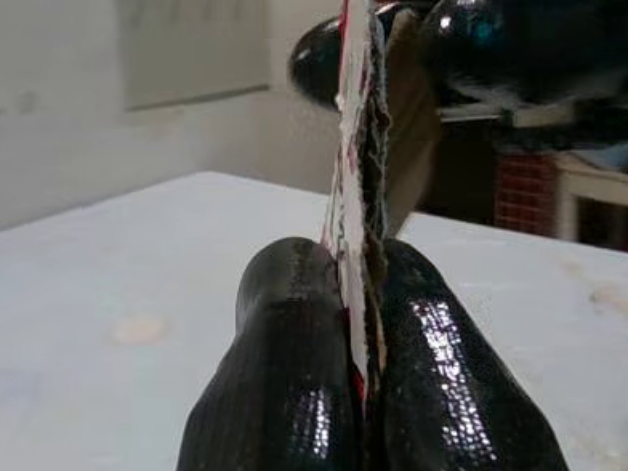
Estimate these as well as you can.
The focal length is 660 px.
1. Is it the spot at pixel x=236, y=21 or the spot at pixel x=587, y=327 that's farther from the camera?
spot at pixel x=236, y=21
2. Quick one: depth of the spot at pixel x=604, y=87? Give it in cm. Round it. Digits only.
18
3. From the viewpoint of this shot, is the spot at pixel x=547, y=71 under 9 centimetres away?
no
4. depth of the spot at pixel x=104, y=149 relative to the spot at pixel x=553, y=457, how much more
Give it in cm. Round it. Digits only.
85
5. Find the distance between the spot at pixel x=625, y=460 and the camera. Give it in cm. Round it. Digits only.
35
